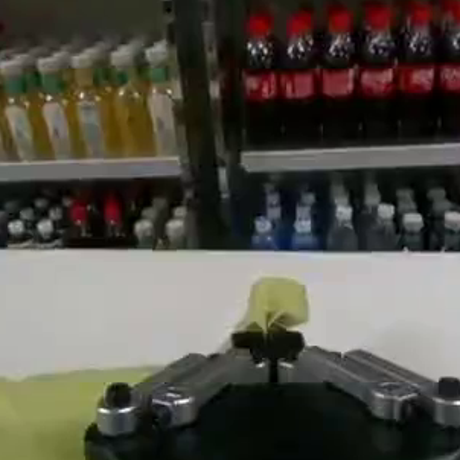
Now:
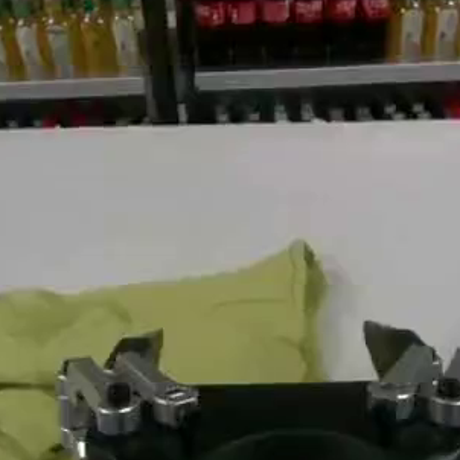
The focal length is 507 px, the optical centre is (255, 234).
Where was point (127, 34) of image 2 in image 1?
[164, 110]
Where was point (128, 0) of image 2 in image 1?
[166, 73]
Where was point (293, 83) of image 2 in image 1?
[355, 164]
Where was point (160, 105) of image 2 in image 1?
[201, 188]
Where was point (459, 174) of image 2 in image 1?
out of view
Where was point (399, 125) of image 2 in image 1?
out of view
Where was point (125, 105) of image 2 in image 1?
[163, 186]
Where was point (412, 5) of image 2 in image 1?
out of view
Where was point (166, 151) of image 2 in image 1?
[194, 300]
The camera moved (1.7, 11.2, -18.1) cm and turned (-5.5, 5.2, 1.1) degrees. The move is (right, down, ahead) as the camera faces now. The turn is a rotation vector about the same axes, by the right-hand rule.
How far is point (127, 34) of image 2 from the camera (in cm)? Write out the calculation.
Same point in image 1: (164, 110)
Lens distortion: small
Without the rotation = (164, 110) rotated by (5.5, -5.2, -1.1) degrees = (109, 56)
Disparity in y = 56 − 34 = 22 px
Pixels from centre = 56 − 234 = -178 px
Depth = (focal length × move down − pixels from centre × move ahead) ÷ disparity = (507 × 11.2 − (-178) × (-18.1)) ÷ 22 = (5678.4 − 3221.8) ÷ 22 = 2456.6 ÷ 22 = 111.7 cm
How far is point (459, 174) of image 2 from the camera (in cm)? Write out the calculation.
Same point in image 1: out of view, so can't triangulate
Estimated depth ≈ 51.8 cm
